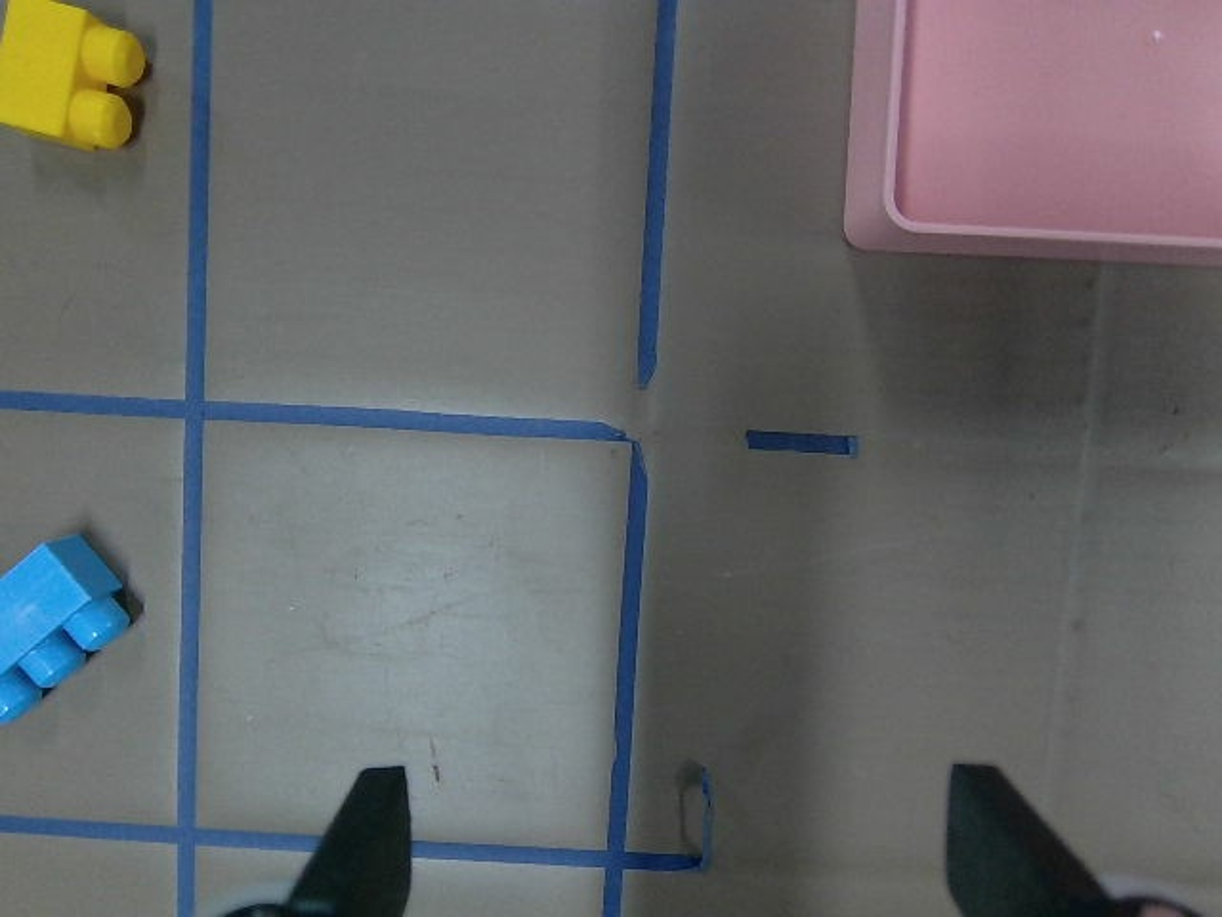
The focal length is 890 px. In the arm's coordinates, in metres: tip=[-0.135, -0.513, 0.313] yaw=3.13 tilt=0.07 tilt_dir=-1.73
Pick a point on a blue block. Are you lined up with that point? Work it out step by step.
Blue block: at (48, 623)
Where the gripper would land: (637, 545)
Gap right in the picture ≈ -0.303 m
Gap up in the picture ≈ -0.031 m
Picture right, in the arm's axes = (cos(yaw), sin(yaw)) = (cos(3.13), sin(3.13)) = (-1.000, 0.012)
Picture up, in the arm's axes = (-sin(yaw), cos(yaw)) = (-0.012, -1.000)
Move = gap right · picture right + gap up · picture up = -0.303 · (-1.000, 0.012) + (-0.031) · (-0.012, -1.000) = (0.303, 0.027) m
Target = tip + move = (-0.135, -0.513) + (0.303, 0.027) = (0.168, -0.486) m
Length of the move = √(0.303² + 0.027²) = 0.304 m
Lined up (within 0.02 m)? 0.304 ≥ 0.02, so no
